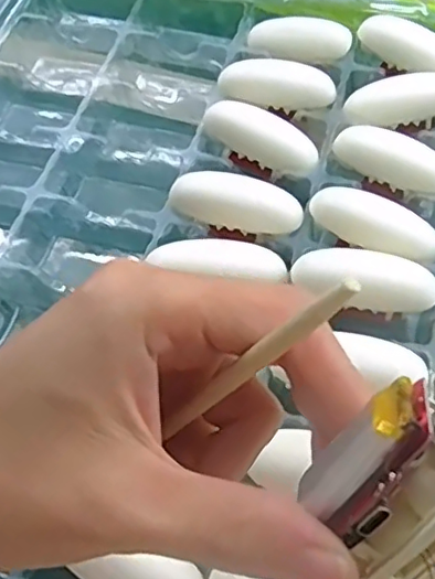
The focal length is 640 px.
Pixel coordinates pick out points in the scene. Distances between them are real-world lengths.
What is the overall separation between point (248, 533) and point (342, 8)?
37.1 centimetres

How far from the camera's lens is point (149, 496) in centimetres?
13.3

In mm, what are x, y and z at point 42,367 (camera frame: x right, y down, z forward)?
(-36, 16, 142)

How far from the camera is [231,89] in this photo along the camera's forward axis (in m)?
0.365

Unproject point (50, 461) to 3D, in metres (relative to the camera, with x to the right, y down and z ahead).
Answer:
(-0.033, 0.034, 0.136)

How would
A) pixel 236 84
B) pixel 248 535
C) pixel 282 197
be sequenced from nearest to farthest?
pixel 248 535 → pixel 282 197 → pixel 236 84

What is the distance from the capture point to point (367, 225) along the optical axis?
30.7 cm

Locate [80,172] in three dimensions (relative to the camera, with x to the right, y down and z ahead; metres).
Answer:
(-0.080, -0.070, 0.388)

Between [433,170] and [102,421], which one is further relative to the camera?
[433,170]

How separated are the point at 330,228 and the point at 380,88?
0.100 m

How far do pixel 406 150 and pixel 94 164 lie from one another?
0.185m

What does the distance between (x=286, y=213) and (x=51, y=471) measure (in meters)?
0.210

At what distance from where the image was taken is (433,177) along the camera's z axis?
321 mm

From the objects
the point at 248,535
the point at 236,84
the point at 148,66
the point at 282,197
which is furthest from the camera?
the point at 148,66

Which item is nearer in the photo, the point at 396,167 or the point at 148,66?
the point at 396,167

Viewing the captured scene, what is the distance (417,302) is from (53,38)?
0.307 m

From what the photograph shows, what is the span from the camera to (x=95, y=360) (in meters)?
0.139

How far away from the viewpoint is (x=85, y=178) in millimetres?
391

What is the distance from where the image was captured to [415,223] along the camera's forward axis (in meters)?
0.307

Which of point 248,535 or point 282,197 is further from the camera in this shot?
point 282,197

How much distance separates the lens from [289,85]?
1.184ft

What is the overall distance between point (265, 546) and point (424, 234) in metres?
0.218

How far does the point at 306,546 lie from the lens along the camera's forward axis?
123 millimetres
